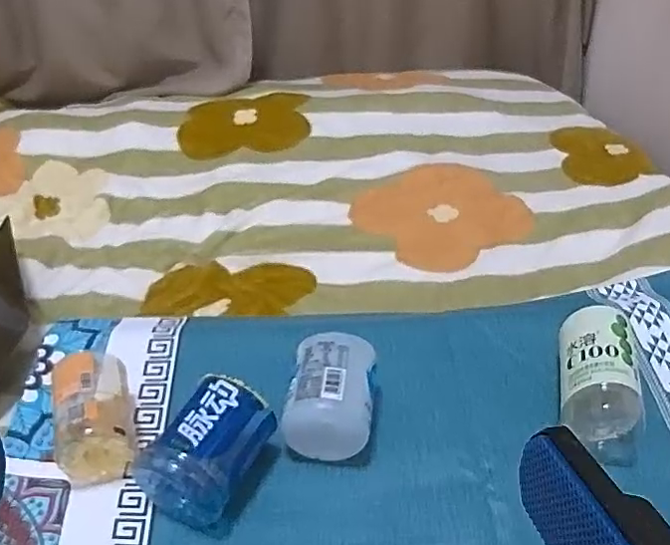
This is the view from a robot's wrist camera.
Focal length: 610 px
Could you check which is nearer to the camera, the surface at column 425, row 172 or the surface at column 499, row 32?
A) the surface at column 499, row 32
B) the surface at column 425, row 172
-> B) the surface at column 425, row 172
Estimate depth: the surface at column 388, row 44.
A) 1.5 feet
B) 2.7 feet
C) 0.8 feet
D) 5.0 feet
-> D) 5.0 feet
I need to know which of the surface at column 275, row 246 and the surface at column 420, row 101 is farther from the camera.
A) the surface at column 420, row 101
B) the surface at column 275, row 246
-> A) the surface at column 420, row 101
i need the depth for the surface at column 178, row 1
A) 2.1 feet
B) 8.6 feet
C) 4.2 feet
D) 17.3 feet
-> C) 4.2 feet
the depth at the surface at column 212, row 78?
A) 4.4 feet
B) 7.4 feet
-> A) 4.4 feet
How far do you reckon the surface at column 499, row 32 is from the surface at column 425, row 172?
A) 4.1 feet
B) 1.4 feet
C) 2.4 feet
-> C) 2.4 feet
